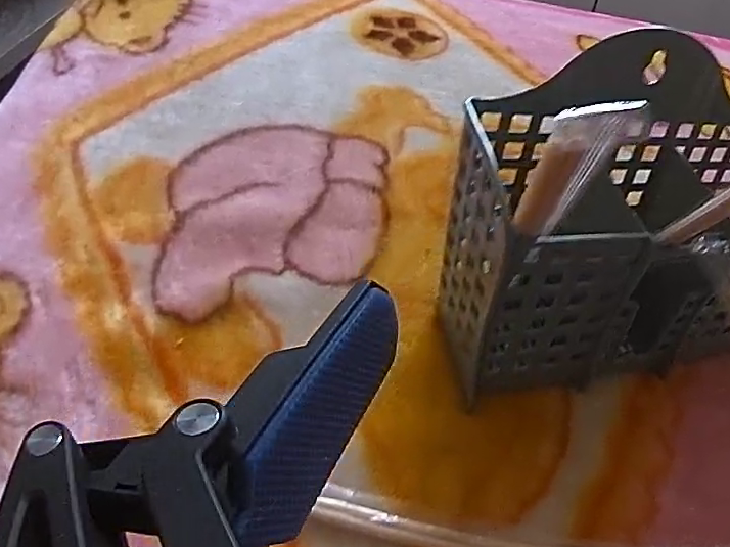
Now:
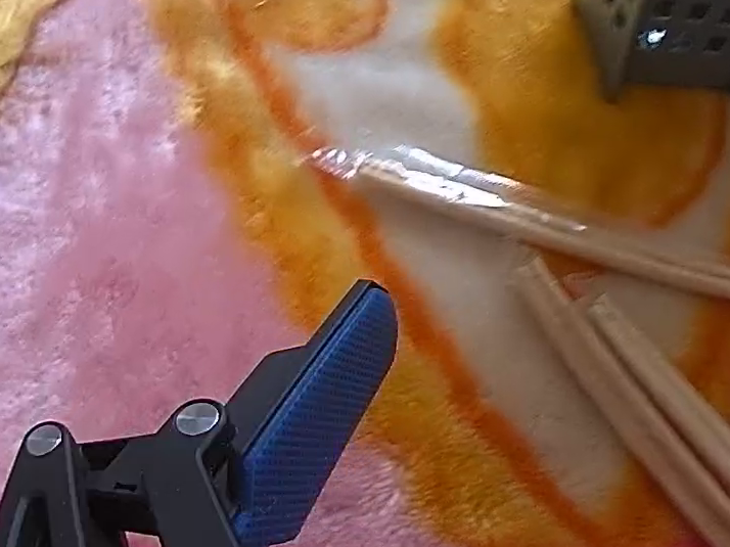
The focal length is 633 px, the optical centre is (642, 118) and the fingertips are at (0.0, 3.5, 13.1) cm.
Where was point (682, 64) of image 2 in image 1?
[526, 377]
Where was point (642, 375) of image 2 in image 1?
out of view
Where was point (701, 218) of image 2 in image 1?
[550, 509]
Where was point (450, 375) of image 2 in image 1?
out of view
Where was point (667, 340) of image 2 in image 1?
out of view
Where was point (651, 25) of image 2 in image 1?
[491, 358]
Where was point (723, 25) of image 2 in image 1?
[554, 347]
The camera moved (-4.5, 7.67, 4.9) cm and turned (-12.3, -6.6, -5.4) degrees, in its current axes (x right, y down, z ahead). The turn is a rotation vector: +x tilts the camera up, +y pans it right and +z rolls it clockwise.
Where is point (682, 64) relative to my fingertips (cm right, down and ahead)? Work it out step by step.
Match in image 1: (526, 377)
Lens distortion: too large to triangulate
Estimated depth ~ 24.9 cm
Right of the camera = (x - centre x) * depth / focal length = (682 - 642) * 24.9 / 633 = 1.6 cm
Down from the camera = (y - centre y) * depth / focal length = (64 - 118) * 24.9 / 633 = -2.1 cm
Offset = (right, down, depth) - fingertips = (1.6, -2.1, 24.9) - (0.0, 3.5, 13.1) = (1.6, -5.6, 11.8) cm
Would closing now pinch that exact spot? no
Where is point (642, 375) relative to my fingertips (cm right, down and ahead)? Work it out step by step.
Match in image 1: out of view, so can't triangulate
Estimated depth ~ 16.4 cm
Right of the camera ~ 0.0 cm
Down from the camera ~ 7.1 cm
Offset = (right, down, depth) - fingertips = (0.0, 7.1, 16.4) - (0.0, 3.5, 13.1) = (0.0, 3.6, 3.3) cm
Would closing now pinch that exact spot? no
